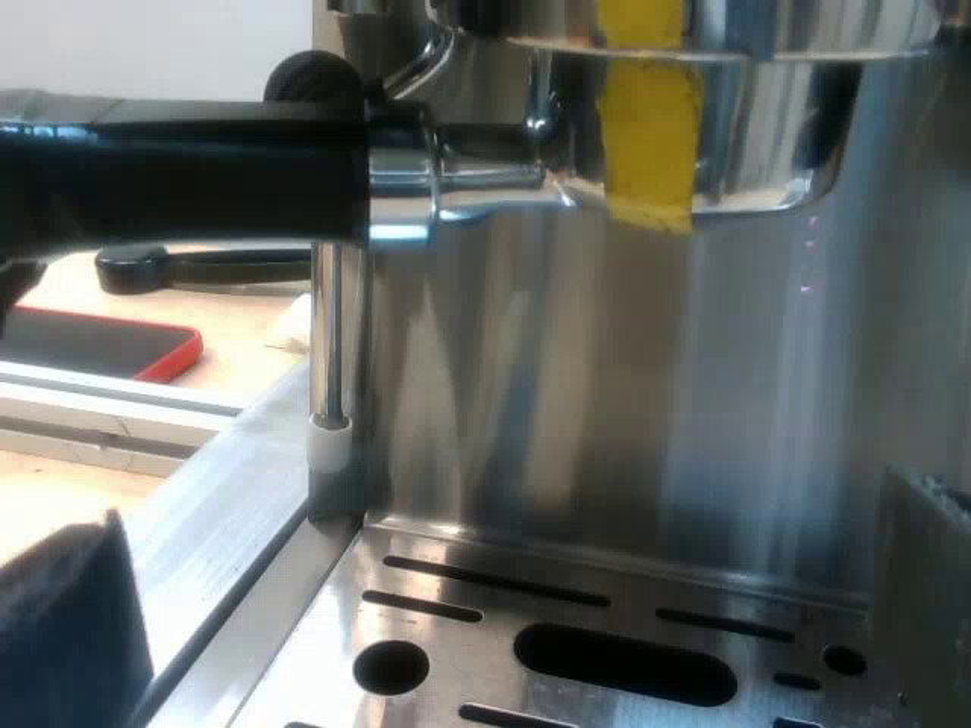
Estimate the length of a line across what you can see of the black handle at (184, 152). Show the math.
True span ≈ 2.6 cm
Endpoints: (184, 102), (184, 238)
Apparent span = 238 - 102 = 136 px
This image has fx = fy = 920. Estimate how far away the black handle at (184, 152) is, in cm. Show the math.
Depth = focal length · true span / apparent span = 920 · 2.6 / 136 = 17.6 cm
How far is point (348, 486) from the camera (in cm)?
28.6
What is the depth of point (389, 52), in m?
0.227
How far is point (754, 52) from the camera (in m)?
0.131
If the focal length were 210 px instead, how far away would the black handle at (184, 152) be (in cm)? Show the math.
Depth = focal length · true span / apparent span = 210 · 2.6 / 136 = 4.0 cm
